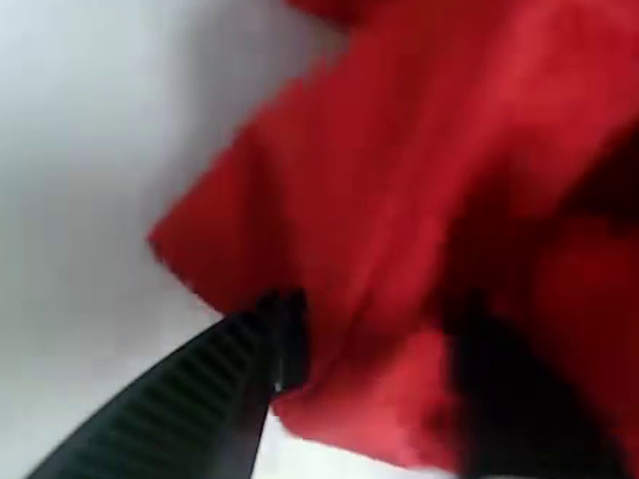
<question>Distance between the surface at (249, 59) and the surface at (46, 32) please
Round it. Spell it out.</question>
<answer>four centimetres</answer>
<question>Report the depth value at the surface at (348, 142). Round it. Spell it out.</question>
<answer>twelve centimetres</answer>
<question>How distant is the surface at (212, 460) from the surface at (348, 142)? Round it. Spell it out.</question>
<answer>six centimetres</answer>
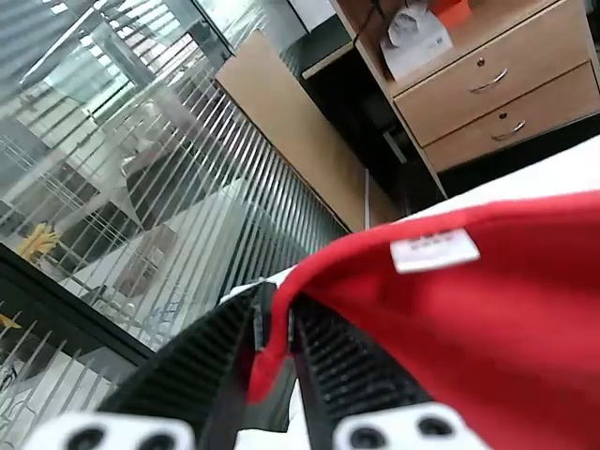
<question>Distance between the surface at (405, 55) and the surface at (286, 48) please
Round it. Spell it out.</question>
<answer>seventy-eight centimetres</answer>
<question>Report the depth value at the surface at (121, 398). Round it. Spell it out.</question>
<answer>eight centimetres</answer>
<question>How distant is the surface at (121, 398) from the surface at (345, 168)? Round it. Spell it out.</question>
<answer>one hundred eighty-five centimetres</answer>
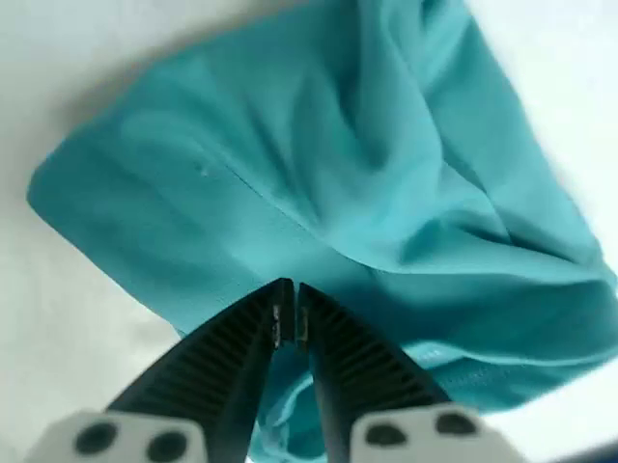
<question>Distance between the surface at (494, 275) and the teal shirt at (319, 164) please
Round it. Spell it out.</question>
<answer>eight centimetres</answer>
<question>Report the depth value at the teal shirt at (319, 164). Round it. Spell it out.</question>
<answer>fifteen centimetres</answer>
<question>How distant is the surface at (174, 125) from the surface at (362, 74)? Round it. Spell it out.</question>
<answer>six centimetres</answer>
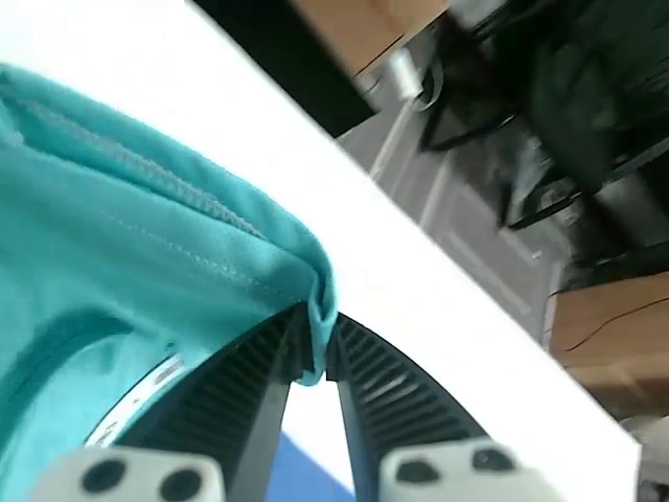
<question>Distance between the surface at (493, 326) and the surface at (466, 99) please
Round it. Spell it out.</question>
<answer>one hundred fifty-seven centimetres</answer>
<question>Report the depth value at the surface at (608, 30). Round it. Spell it out.</question>
<answer>one hundred forty-five centimetres</answer>
<question>How distant is the surface at (631, 87) from the surface at (608, 30)? Round it. Spell it out.</question>
<answer>twenty-one centimetres</answer>
